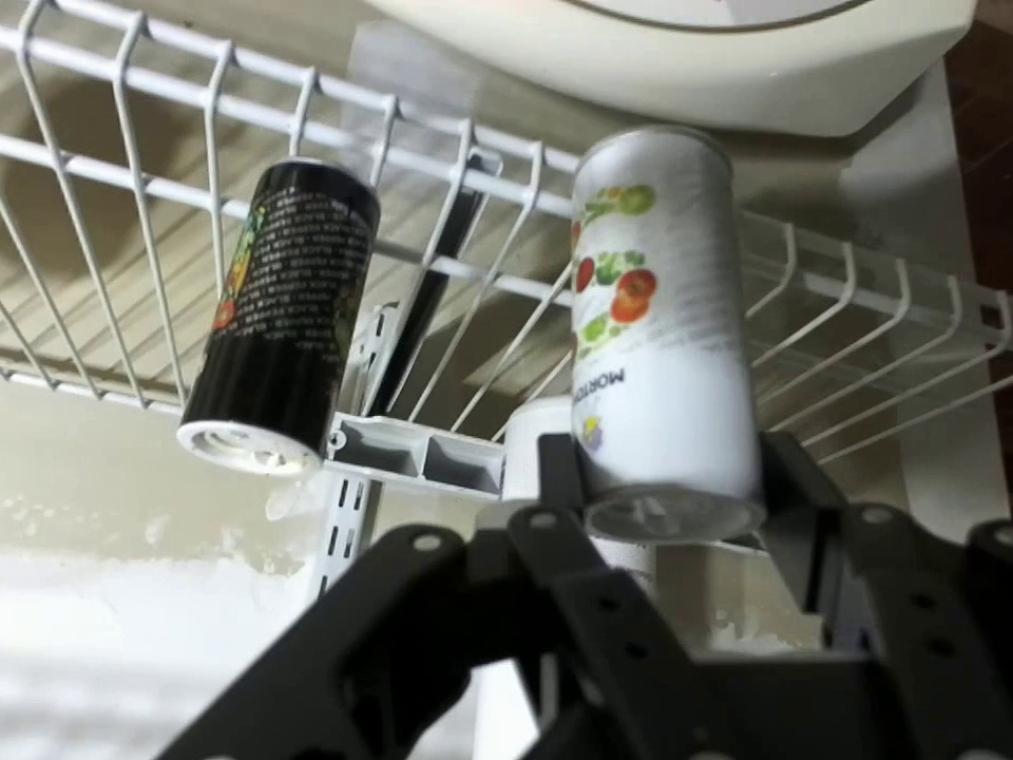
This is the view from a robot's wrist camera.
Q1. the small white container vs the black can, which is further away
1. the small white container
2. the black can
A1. 2. the black can

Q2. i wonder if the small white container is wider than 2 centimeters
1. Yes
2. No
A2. 1. Yes

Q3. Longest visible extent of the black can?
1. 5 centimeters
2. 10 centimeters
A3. 2. 10 centimeters

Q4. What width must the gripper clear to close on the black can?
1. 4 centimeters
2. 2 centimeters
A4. 1. 4 centimeters

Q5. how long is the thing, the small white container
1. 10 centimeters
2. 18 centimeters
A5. 1. 10 centimeters

